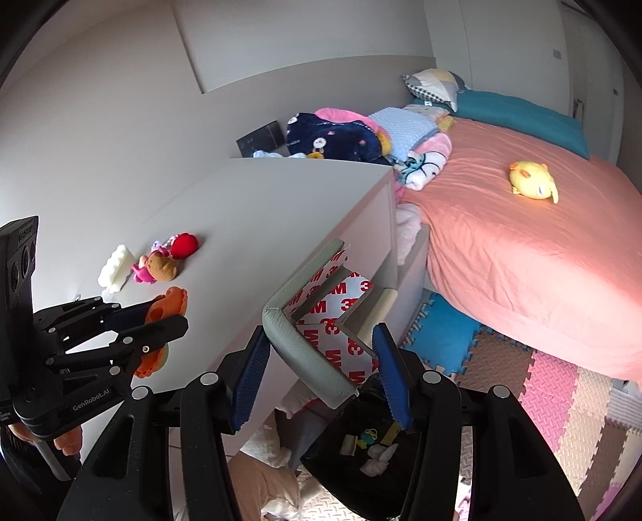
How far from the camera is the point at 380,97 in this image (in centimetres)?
110.6

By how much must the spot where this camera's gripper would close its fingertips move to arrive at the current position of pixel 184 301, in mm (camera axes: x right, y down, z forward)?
(-102, -13, 32)

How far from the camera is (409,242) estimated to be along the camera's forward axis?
0.644 m

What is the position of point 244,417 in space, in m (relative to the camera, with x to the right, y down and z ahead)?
(-0.026, 0.051, 0.071)

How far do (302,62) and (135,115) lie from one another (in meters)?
0.619

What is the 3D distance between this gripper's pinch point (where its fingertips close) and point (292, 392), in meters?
0.673

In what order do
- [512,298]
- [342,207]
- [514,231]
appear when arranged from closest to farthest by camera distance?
1. [342,207]
2. [514,231]
3. [512,298]

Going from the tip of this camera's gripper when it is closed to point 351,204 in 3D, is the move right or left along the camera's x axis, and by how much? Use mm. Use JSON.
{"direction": "right", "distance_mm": 39}

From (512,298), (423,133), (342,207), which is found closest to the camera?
(342,207)

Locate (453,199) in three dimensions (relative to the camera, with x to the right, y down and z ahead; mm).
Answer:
(428, -227, 693)

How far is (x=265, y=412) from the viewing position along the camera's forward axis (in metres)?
0.303

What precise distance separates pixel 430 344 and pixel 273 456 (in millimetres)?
707

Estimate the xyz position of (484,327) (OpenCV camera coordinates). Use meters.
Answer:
(0.679, 0.238, 0.840)

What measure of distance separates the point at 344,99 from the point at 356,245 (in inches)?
35.80

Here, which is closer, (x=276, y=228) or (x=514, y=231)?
(x=276, y=228)

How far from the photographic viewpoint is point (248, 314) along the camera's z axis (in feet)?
0.758

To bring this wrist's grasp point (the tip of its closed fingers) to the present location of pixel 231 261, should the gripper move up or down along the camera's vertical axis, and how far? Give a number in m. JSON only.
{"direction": "up", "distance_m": 0.046}

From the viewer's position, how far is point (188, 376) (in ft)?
0.638

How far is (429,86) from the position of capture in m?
1.205

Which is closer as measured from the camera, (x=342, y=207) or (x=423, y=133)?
(x=342, y=207)

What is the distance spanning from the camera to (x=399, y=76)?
1.188 m

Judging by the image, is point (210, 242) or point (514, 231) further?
point (514, 231)

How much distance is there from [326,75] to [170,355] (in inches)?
41.58

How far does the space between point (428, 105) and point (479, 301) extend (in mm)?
1391

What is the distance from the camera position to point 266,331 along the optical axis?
0.101 meters

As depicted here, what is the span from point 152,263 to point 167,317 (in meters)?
0.176

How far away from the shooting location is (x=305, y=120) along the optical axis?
648 mm
